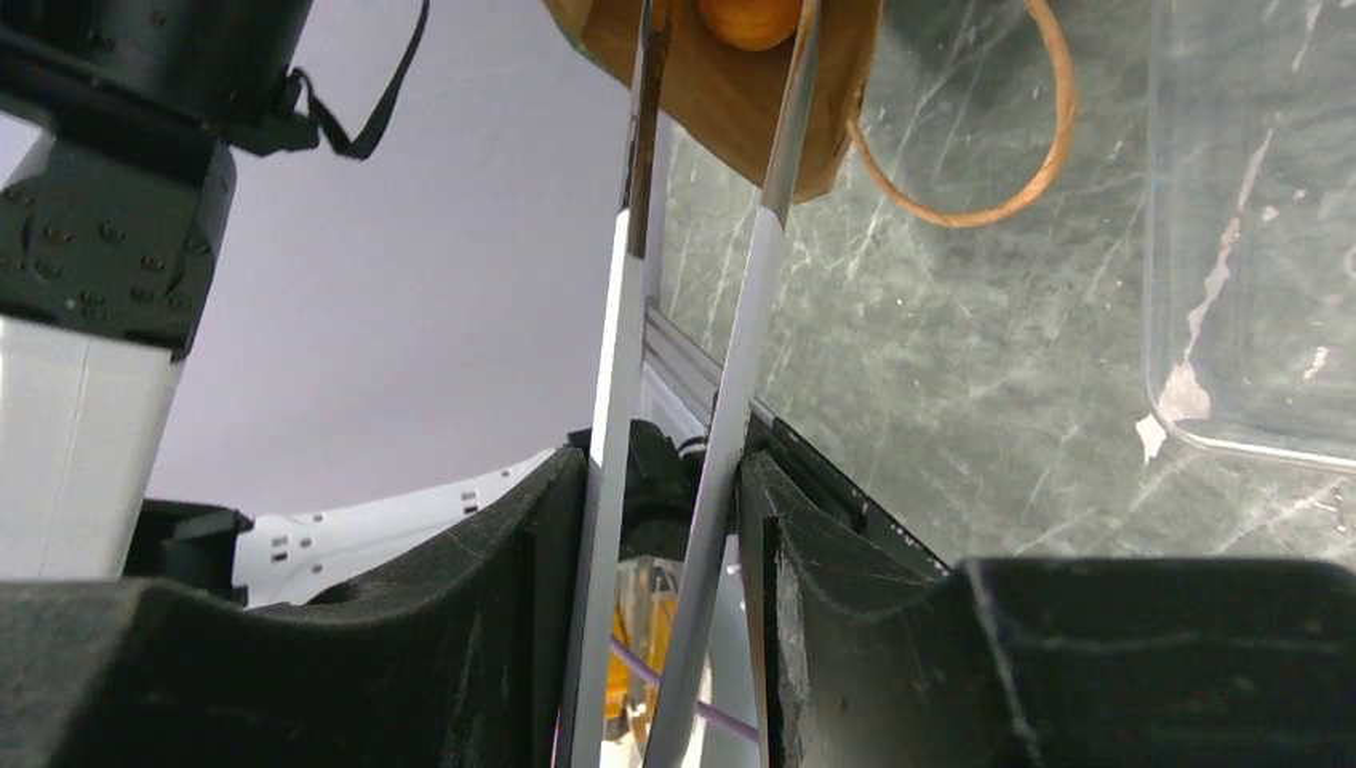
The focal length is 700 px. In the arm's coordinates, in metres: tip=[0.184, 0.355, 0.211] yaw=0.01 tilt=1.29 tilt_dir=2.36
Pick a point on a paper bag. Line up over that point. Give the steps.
Paper bag: pixel (721, 80)
Spot straight below the gripper: (1249, 411)
Gap right in the image ≈ -0.146 m
Gap up in the image ≈ 0.128 m
Image right, in the arm's axes = (cos(yaw), sin(yaw)) = (cos(0.01), sin(0.01)) = (1.000, 0.010)
Image up, in the arm's axes = (-sin(yaw), cos(yaw)) = (-0.010, 1.000)
Move = gap right × image right + gap up × image up = -0.146 × (1.000, 0.010) + 0.128 × (-0.010, 1.000) = (-0.147, 0.127) m
Target = tip + move = (0.184, 0.355) + (-0.147, 0.127) = (0.037, 0.482) m
Length of the move = √((-0.147)² + 0.127²) = 0.194 m
Lined up before the move (within 0.02 m)? 0.194 ≥ 0.02, so no
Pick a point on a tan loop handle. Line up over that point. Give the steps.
Tan loop handle: pixel (963, 220)
Spot straight below the gripper: (1249, 411)
Gap right in the image ≈ -0.121 m
Gap up in the image ≈ 0.071 m
Image right, in the arm's axes = (cos(yaw), sin(yaw)) = (cos(0.01), sin(0.01)) = (1.000, 0.010)
Image up, in the arm's axes = (-sin(yaw), cos(yaw)) = (-0.010, 1.000)
Move = gap right × image right + gap up × image up = -0.121 × (1.000, 0.010) + 0.071 × (-0.010, 1.000) = (-0.122, 0.070) m
Target = tip + move = (0.184, 0.355) + (-0.122, 0.070) = (0.062, 0.425) m
Length of the move = √((-0.122)² + 0.070²) = 0.141 m
Lined up before the move (within 0.02 m)? 0.141 ≥ 0.02, so no
